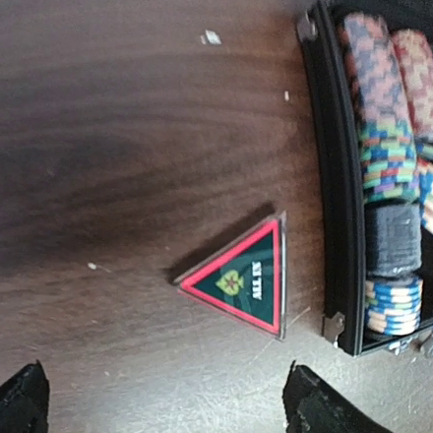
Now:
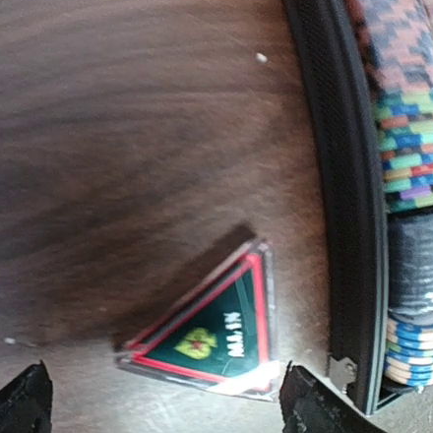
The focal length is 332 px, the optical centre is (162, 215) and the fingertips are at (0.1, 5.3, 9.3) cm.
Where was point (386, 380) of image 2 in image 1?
[367, 330]
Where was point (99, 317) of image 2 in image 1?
[164, 254]
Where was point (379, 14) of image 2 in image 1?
[366, 72]
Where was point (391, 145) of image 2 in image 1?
[368, 156]
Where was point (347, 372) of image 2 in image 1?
[338, 325]
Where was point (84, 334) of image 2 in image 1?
[151, 266]
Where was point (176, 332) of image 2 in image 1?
[217, 271]
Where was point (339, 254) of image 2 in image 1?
[331, 233]
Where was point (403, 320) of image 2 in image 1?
[379, 280]
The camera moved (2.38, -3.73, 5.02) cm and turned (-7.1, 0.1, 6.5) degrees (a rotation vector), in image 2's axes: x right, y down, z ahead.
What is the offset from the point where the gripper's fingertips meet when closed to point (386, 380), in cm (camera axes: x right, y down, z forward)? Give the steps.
Match in image 1: (367, 330)
Lens distortion: too large to triangulate
Depth by eye: about 10.3 cm
Right of the camera: about 9.1 cm
Down from the camera: about 6.7 cm
From the fingertips = (right, down, depth) - fingertips = (9.1, 6.7, 10.3) - (0.1, 5.3, 9.3) = (9.0, 1.4, 1.0) cm
Between the fingers? no
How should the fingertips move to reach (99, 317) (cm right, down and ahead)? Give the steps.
Match in image 1: (164, 254)
Lens distortion: small
With the camera's turn undone = (164, 254) rotated by (7.1, -0.1, -6.5) degrees = (165, 212)
Shift in y = 212 - 317 = -105 px
Pixels from centre = 212 - 215 = -3 px
Depth = (focal length * move down - pixels from centre * move ahead) / shift = (332 * (-3.73) - (-3) * 5.02) / (-105) = (-1238.36 - (-15.06)) / (-105) = -1223.3 / (-105) = 11.7 cm
Right of the camera: about -2.3 cm
Down from the camera: about 3.7 cm
From the fingertips = (right, down, depth) - fingertips = (-2.3, 3.7, 11.7) - (0.1, 5.3, 9.3) = (-2.4, -1.6, 2.4) cm
Between the fingers? no
